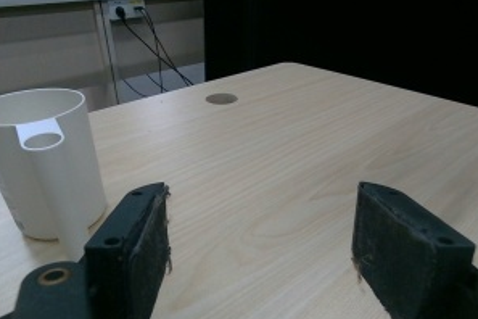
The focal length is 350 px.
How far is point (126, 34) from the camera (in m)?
1.610
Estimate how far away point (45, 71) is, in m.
1.484
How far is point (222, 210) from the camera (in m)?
0.303
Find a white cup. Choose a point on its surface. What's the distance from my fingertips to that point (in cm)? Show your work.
Where the fingertips would meet: at (263, 205), depth ≈ 11.4 cm
White cup: at (37, 161), depth ≈ 19.1 cm
Ahead = object depth - fingertip depth = 19.1 - 11.4 = 7.7 cm
Right of the fingertips ≈ -11.7 cm
Down from the fingertips ≈ -1.9 cm
Distance = √(ahead² + right² + down²) = √(7.7² + (-11.7)² + (-1.9)²) = 14.1 cm
